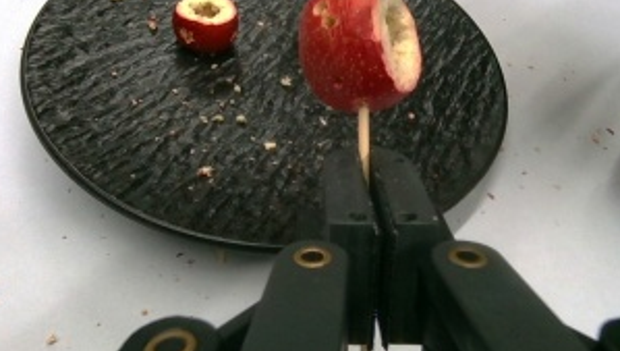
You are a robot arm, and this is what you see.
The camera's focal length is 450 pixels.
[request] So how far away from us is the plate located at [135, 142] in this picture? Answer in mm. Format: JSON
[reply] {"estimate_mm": 167}
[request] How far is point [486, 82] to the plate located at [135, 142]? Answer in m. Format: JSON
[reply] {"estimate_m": 0.156}
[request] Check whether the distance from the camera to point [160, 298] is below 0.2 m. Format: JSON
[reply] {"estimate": true}
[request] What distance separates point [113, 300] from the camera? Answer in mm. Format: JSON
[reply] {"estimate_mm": 149}
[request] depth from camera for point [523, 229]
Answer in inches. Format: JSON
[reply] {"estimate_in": 7.4}
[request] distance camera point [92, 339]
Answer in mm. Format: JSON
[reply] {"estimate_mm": 141}
